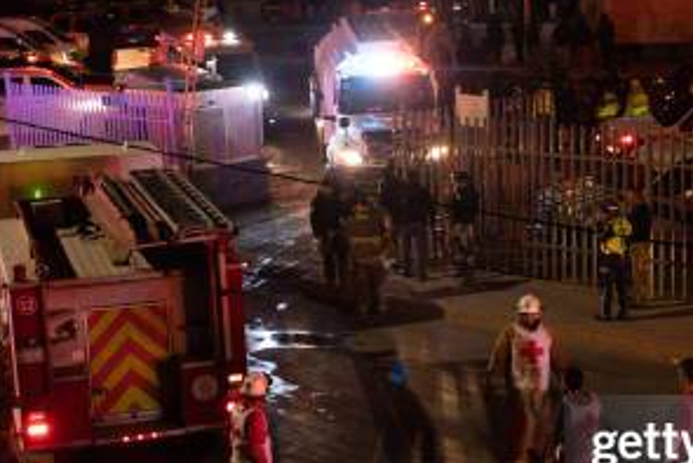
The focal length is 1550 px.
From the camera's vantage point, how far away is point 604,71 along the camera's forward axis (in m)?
33.4

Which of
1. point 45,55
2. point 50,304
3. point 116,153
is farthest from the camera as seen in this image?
point 45,55

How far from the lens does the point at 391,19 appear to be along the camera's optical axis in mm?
36369

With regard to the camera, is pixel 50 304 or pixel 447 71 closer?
pixel 50 304

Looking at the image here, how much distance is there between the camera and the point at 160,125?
24371 mm

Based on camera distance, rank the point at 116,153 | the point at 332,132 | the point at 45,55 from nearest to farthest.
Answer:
the point at 116,153 → the point at 332,132 → the point at 45,55

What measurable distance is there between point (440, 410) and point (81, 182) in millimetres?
4321

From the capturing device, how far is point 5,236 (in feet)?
46.6

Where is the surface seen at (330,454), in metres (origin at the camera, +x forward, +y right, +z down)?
(13.33, -0.14, 1.93)

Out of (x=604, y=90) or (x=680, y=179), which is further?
(x=604, y=90)

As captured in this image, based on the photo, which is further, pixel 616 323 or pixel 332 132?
pixel 332 132

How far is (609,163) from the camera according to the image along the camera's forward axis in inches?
685

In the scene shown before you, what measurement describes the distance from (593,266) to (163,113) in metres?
8.68

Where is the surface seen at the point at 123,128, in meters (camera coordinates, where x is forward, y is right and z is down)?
(24.69, -3.50, -1.62)

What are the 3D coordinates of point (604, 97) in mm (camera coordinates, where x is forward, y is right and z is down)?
(27553, 4606, -2389)

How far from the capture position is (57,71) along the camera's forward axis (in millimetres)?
29482

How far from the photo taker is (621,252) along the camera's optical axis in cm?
1623

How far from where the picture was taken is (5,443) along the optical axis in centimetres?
1258

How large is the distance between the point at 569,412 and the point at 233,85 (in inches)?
588

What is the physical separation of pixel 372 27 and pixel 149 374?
20.9 meters

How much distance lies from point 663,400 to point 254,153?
40.6ft

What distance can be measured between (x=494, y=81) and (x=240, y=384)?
24.2 m

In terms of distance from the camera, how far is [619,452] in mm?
12702
